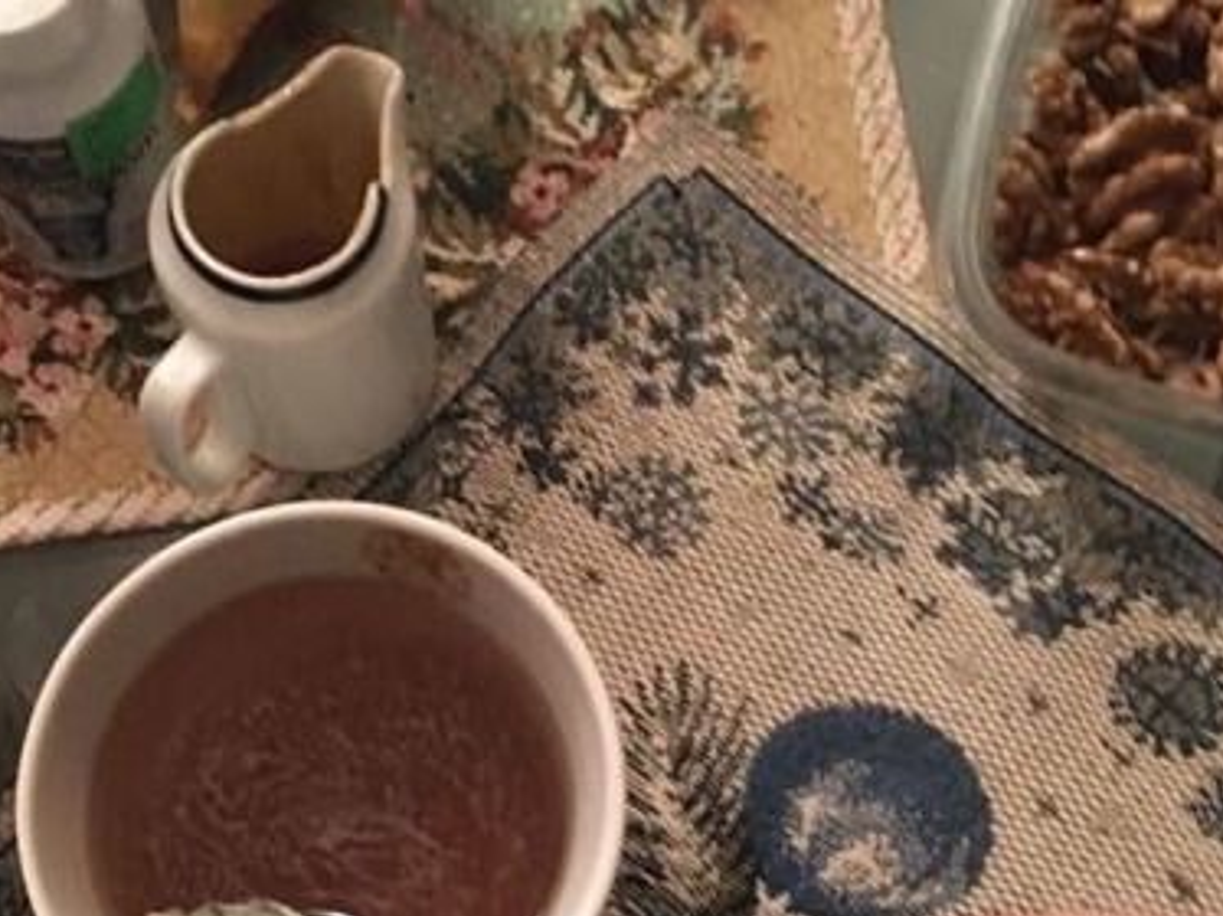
Input: From this vantage point, how far off is the white ceramic pitcher?
[A] 22.1cm
[B] 49.2cm
[C] 73.5cm
[D] 33.0cm
Output: [C] 73.5cm
Input: depth of the white ceramic mug @ (x=573, y=894)
[A] 316.3cm
[B] 147.6cm
[C] 677.7cm
[D] 68.9cm
Output: [D] 68.9cm
